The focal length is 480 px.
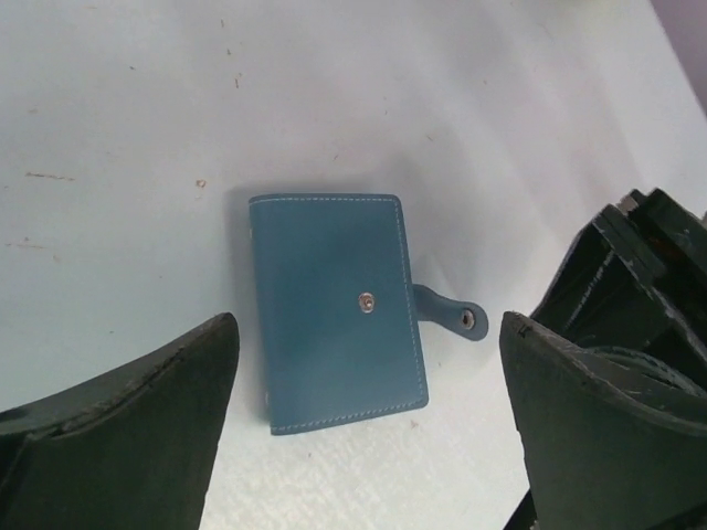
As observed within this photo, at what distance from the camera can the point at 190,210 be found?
0.21 meters

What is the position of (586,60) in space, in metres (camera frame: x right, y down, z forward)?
(0.201, -0.177, 0.399)

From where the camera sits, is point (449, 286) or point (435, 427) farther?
point (449, 286)

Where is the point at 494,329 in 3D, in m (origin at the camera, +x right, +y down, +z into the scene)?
(0.088, 0.040, 0.292)

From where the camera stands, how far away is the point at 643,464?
69mm

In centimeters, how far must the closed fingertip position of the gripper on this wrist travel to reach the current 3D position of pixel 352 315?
6.6

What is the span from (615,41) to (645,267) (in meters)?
0.36

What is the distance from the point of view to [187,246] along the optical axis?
0.693 feet

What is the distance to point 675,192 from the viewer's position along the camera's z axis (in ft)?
1.43

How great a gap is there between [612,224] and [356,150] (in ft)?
0.45

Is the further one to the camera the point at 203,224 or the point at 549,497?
the point at 203,224

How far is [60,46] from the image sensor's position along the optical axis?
7.91 inches

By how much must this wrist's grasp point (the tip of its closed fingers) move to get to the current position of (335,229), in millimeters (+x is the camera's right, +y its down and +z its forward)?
(-13, -35, 69)

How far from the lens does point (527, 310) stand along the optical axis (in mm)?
309

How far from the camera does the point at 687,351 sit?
0.486ft

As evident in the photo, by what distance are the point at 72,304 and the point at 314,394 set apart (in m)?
0.10

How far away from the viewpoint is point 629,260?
17.4 cm

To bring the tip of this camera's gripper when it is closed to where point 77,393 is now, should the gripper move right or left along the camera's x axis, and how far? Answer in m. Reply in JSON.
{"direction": "left", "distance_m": 0.055}

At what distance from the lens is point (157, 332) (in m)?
0.20

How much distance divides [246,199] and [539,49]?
0.28 m

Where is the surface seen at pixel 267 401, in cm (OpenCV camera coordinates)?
(-3.6, 5.7, 20.1)

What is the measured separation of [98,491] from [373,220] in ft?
0.56

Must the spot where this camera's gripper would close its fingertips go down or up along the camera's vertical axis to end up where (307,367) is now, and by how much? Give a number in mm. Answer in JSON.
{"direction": "down", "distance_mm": 25}

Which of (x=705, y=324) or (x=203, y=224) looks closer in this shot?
(x=705, y=324)

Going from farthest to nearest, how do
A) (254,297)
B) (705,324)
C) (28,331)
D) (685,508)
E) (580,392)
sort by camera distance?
(254,297) > (28,331) > (705,324) > (580,392) > (685,508)

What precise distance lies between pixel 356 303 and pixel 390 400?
47 millimetres

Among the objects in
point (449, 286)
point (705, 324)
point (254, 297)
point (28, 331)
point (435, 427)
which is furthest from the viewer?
point (449, 286)
